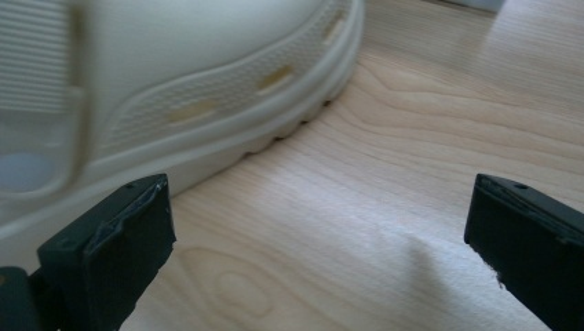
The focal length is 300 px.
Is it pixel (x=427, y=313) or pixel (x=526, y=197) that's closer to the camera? pixel (x=526, y=197)
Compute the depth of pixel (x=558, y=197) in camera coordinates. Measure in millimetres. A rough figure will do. 123
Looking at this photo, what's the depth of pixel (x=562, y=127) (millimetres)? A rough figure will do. 137
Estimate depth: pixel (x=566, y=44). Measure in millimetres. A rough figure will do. 157
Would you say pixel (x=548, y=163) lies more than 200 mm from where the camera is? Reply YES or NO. NO
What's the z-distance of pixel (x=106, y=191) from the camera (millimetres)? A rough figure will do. 113
